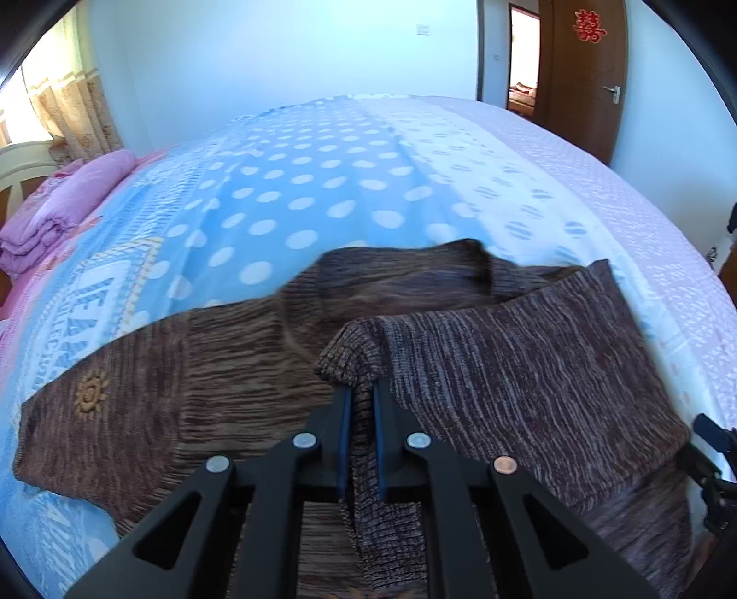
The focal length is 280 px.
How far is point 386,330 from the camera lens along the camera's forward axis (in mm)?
150

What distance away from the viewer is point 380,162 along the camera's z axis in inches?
14.07

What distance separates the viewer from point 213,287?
0.755 ft

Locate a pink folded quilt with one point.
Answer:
[69,203]

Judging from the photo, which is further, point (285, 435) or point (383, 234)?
point (383, 234)

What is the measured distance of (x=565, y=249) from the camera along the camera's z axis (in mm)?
225

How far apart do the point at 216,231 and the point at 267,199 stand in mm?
77

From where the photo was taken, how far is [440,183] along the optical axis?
30.6 cm

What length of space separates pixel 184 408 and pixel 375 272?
16.5 centimetres

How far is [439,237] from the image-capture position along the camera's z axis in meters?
0.24

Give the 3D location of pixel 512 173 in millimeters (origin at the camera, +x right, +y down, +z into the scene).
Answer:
(226, -207, 334)

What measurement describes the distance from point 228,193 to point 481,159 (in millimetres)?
388

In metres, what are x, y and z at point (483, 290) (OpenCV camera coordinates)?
(0.088, -0.016, 0.185)

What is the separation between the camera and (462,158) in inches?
14.30

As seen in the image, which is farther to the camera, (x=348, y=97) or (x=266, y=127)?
(x=348, y=97)

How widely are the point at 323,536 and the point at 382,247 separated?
0.20 metres

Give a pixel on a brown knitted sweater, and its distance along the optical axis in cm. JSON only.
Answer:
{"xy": [193, 368], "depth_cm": 17.2}

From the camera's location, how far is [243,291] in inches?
8.82

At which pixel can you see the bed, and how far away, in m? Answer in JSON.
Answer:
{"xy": [322, 184], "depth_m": 0.331}

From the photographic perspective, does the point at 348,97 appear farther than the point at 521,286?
Yes
